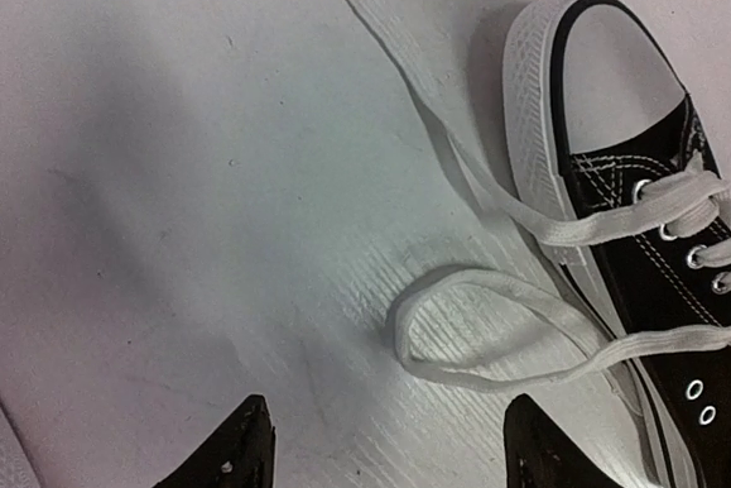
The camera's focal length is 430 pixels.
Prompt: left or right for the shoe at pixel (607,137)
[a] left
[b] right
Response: b

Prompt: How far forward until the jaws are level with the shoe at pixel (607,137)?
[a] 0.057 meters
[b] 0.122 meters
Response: a

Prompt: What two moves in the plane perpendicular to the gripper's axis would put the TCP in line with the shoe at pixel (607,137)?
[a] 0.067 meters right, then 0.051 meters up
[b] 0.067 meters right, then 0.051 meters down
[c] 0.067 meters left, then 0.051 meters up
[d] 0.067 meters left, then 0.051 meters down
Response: a

